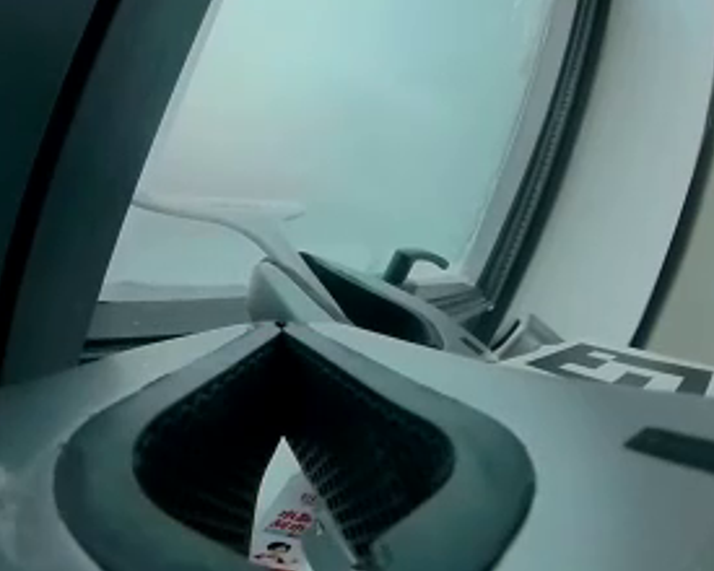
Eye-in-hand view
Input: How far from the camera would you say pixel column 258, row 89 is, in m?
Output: 0.237 meters
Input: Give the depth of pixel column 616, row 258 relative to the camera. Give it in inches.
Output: 30.8 inches
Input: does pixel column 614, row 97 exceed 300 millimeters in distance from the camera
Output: yes
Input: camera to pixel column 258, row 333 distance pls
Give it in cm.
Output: 10.5 centimeters
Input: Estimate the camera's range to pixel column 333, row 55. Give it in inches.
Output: 10.9 inches
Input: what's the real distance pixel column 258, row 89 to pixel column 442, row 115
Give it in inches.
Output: 12.3 inches
